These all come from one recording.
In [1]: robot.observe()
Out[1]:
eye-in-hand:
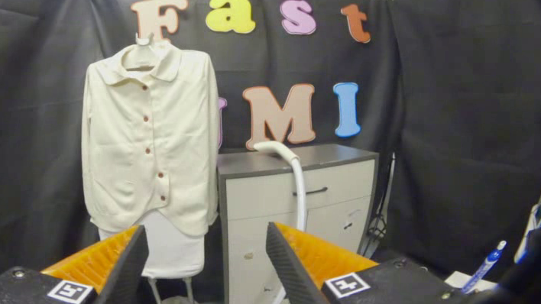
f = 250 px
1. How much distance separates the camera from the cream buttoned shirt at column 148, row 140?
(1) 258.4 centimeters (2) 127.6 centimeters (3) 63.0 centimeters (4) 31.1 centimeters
(3)
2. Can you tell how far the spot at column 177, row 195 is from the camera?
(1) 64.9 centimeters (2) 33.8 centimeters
(1)
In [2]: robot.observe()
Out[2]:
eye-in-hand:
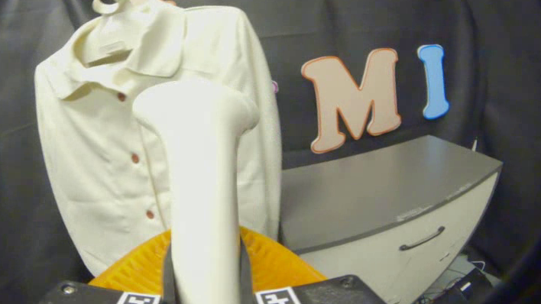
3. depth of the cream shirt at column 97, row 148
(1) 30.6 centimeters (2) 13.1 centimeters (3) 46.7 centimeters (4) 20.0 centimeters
(1)
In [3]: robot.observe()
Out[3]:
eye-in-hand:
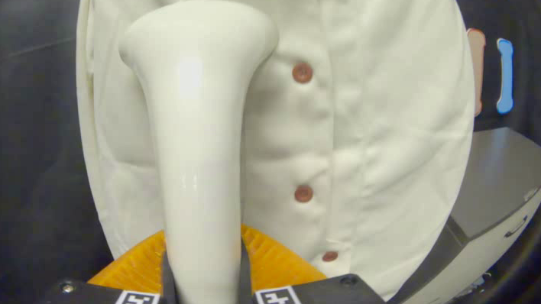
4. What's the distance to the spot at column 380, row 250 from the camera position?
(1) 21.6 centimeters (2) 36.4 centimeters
(1)
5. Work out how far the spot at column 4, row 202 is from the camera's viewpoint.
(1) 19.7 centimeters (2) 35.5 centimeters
(1)
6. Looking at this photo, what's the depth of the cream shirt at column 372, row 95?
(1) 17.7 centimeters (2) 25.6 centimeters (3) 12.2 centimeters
(1)
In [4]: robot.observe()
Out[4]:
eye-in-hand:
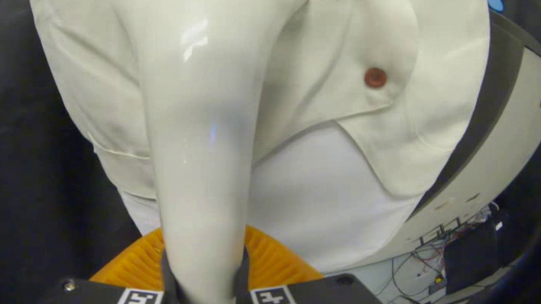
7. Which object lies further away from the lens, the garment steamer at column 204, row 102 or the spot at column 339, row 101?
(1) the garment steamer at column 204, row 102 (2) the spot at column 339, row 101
(2)
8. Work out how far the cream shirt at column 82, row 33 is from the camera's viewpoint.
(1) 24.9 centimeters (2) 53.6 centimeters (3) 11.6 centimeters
(3)
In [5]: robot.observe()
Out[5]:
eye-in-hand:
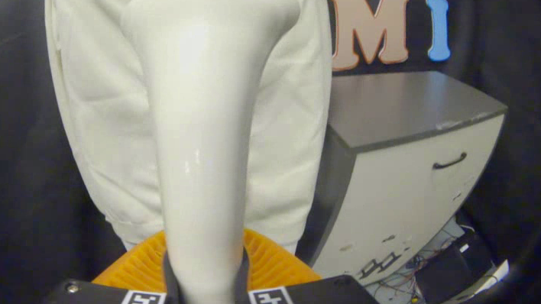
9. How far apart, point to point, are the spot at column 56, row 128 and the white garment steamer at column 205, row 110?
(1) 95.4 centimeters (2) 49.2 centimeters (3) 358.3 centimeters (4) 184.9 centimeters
(2)
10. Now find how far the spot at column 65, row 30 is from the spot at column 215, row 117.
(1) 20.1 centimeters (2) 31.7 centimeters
(2)
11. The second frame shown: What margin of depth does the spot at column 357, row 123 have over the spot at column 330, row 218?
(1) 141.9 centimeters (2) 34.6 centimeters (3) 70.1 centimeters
(2)
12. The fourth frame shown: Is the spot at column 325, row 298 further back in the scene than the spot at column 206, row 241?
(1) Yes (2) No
(2)
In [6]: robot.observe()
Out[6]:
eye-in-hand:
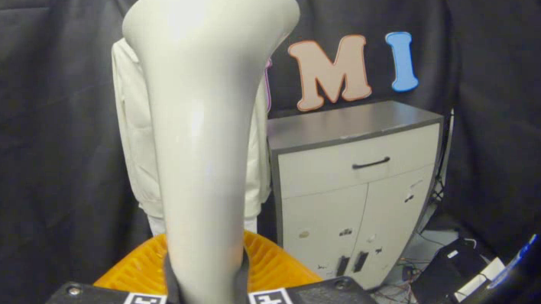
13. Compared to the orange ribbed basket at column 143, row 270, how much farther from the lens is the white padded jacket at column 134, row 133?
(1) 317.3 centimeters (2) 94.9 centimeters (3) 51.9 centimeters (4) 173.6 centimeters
(3)
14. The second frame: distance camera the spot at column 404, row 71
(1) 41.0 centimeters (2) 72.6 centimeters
(2)
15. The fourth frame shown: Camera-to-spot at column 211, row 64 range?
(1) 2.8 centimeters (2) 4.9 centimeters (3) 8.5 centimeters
(3)
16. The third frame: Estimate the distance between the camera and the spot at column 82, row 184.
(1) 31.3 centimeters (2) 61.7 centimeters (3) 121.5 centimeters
(1)
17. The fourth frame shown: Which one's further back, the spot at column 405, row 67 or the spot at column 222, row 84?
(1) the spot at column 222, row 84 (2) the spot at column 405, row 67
(2)
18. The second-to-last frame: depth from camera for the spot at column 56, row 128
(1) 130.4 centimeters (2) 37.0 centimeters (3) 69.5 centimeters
(2)
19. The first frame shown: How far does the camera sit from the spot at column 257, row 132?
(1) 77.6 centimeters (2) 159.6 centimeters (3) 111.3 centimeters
(3)
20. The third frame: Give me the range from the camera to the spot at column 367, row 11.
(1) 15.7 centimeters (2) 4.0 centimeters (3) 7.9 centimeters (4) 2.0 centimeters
(1)
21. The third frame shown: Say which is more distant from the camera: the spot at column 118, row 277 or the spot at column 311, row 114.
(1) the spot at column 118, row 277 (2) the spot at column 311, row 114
(2)
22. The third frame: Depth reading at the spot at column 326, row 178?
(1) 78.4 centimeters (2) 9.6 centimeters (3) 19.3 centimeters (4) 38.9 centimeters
(3)
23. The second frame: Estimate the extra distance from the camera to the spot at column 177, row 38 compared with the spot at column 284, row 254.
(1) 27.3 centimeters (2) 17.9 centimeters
(2)
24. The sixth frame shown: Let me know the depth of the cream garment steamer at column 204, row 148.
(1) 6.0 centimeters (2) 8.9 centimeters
(2)
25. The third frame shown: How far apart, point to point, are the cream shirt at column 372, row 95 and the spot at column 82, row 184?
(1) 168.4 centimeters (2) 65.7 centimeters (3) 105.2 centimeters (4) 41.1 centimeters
(4)
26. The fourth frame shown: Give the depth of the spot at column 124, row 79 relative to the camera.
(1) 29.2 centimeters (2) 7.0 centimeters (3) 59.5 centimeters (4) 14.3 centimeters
(4)
